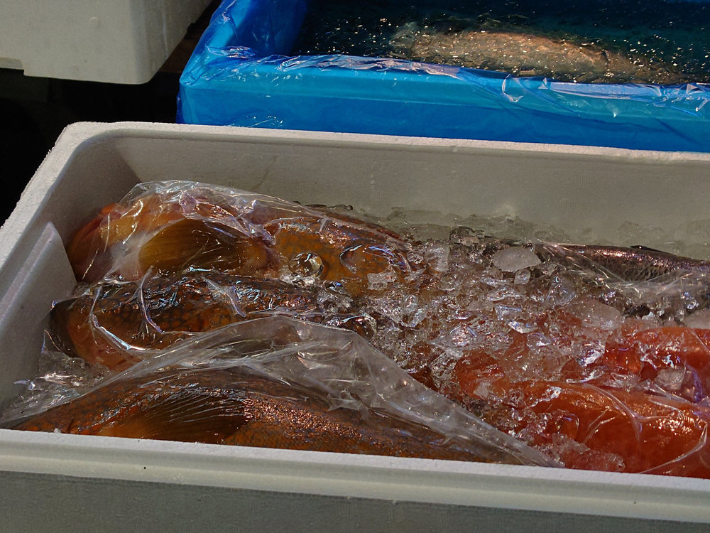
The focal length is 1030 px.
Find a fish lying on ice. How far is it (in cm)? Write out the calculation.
Location: (241, 418)
Opposite edges: (17, 425), (517, 460)
Size in pixels = √((517 - 17)² + (460 - 425)²) = 501 px
Real size ≈ 29.7 cm
Distance = focal length · real size / size in pixels = 1030 · 29.7 / 501 = 61.1 cm
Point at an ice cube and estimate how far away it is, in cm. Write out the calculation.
Location: (515, 259)
Opposite edges: (493, 260), (539, 257)
Size in pixels = √((539 - 493)² + (260 - 257)²) = 46 px
Real size ≈ 3.4 cm
Distance = focal length · real size / size in pixels = 1030 · 3.4 / 46 = 76.1 cm
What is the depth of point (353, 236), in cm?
77.0
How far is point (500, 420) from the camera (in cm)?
63.4
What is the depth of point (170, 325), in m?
0.680
